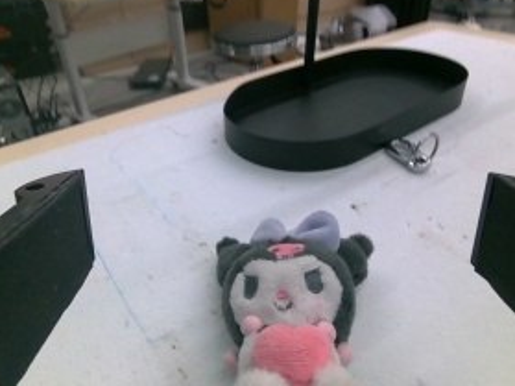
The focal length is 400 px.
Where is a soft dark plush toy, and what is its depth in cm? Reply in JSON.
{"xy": [292, 274], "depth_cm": 18.0}
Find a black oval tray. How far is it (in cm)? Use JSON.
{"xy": [381, 91], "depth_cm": 47.4}
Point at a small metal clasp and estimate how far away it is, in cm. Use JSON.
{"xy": [403, 150], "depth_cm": 35.5}
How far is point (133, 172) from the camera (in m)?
0.354
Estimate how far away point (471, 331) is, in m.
0.207
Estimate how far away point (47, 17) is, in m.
2.366
